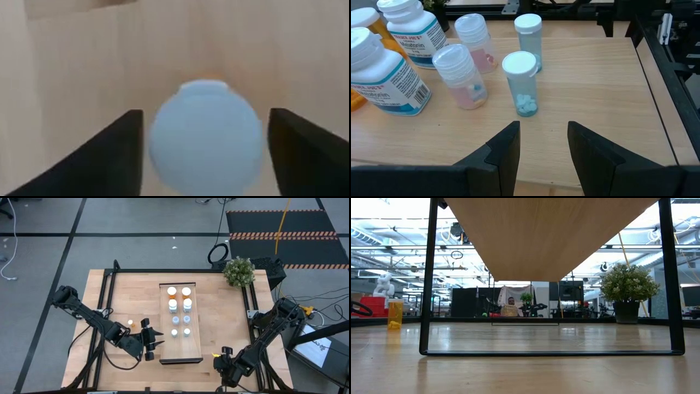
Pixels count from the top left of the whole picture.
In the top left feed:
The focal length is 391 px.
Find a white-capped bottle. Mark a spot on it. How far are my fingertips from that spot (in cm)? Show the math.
Where the fingertips would meet: at (206, 123), depth ~ 10.9 cm
White-capped bottle: at (205, 138), depth ~ 8.3 cm
Ahead = object depth - fingertip depth = 8.3 - 10.9 = -2.6 cm
Right of the fingertips ~ -0.3 cm
Down from the fingertips ~ -0.1 cm
Straight-line distance = sqrt(ahead**2 + right**2 + down**2) = sqrt((-2.6)**2 + (-0.3)**2 + (-0.1)**2) = 2.6 cm
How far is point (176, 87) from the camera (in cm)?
14.6
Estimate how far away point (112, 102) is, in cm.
14.9
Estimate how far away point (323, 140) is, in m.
0.083
